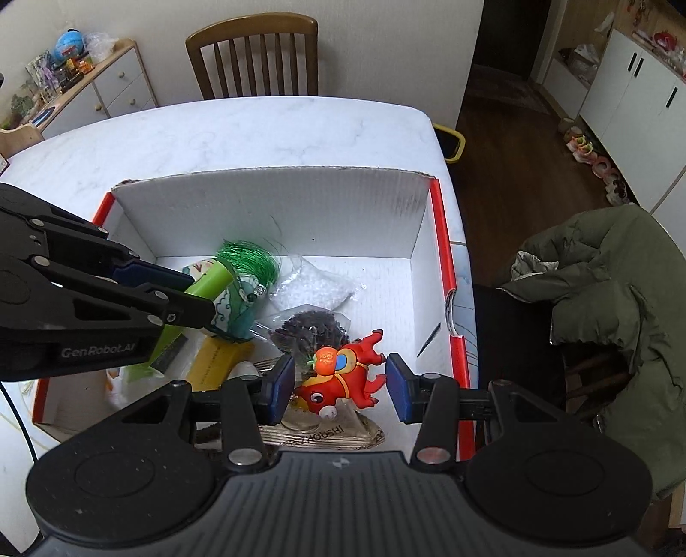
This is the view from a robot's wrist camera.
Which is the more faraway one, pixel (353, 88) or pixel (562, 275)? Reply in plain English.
That would be pixel (353, 88).
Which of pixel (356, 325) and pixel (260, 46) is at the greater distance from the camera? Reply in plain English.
Farther: pixel (260, 46)
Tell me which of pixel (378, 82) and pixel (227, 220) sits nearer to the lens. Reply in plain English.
Looks like pixel (227, 220).
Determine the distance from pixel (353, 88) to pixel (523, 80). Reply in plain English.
Just about 85.2 in.
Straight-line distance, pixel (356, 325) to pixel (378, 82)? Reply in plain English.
43.6 in or so.
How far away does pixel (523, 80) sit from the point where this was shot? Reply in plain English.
About 81.3 in from the camera.
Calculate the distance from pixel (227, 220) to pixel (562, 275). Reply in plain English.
That's roughly 22.3 in.
